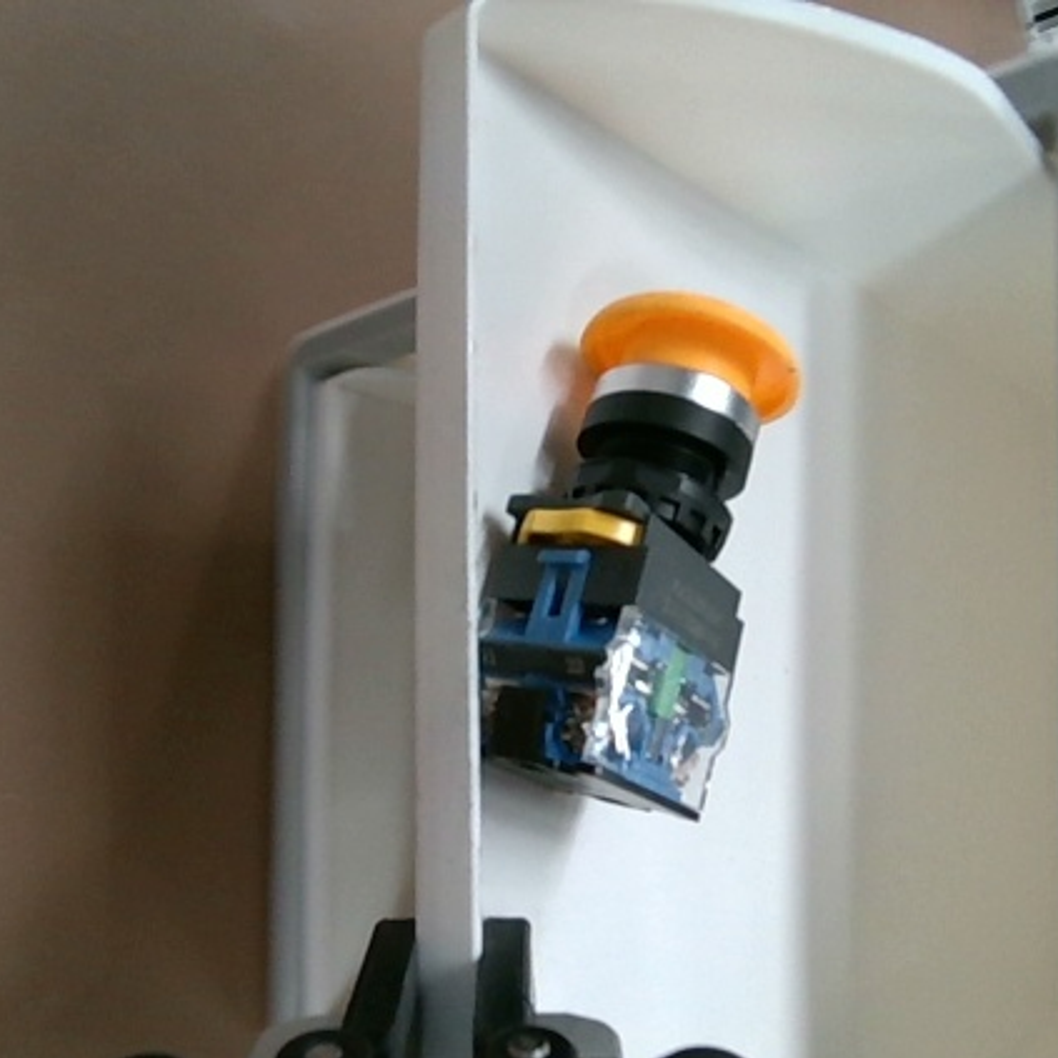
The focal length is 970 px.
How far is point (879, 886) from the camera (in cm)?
26.6
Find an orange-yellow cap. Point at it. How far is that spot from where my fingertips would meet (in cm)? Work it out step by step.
Where the fingertips would meet: at (452, 977), depth ~ 16.4 cm
Orange-yellow cap: at (686, 331), depth ~ 19.0 cm
Ahead = object depth - fingertip depth = 19.0 - 16.4 = 2.6 cm
Right of the fingertips ~ 4.4 cm
Down from the fingertips ~ -11.7 cm
Distance = sqrt(ahead**2 + right**2 + down**2) = sqrt(2.6**2 + 4.4**2 + (-11.7)**2) = 12.8 cm
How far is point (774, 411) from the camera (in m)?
0.20
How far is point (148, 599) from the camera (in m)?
0.34
